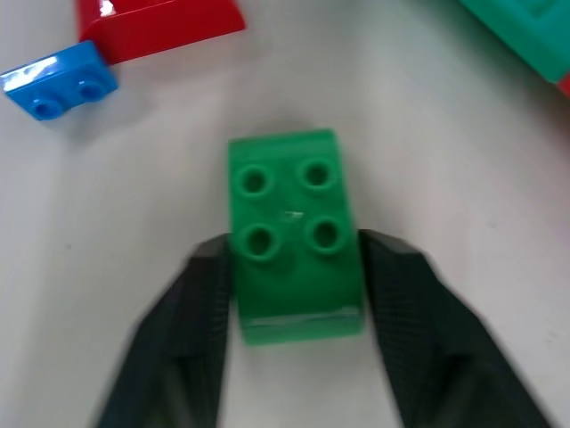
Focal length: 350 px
- I'm about to grab the green block at <296, 253>. How wide is it?
[A] 4.2 in
[B] 2.8 in
[C] 1.8 in
[D] 1.2 in
- D
- The green block at <296, 253> length?
[A] 3.1 in
[B] 2.1 in
[C] 1.0 in
[D] 1.4 in
- B
- Range to the red block at <126, 28>?
[A] 10.1 in
[B] 4.7 in
- B
- Kindly provide the distance between the red block at <126, 28> and the green block at <296, 253>.
[A] 1.9 in
[B] 3.9 in
- B
- Where along the depth axis is the small blue block at <74, 76>, counting from the camera?
[A] 4.4 in
[B] 2.7 in
[C] 7.1 in
[D] 1.7 in
- A
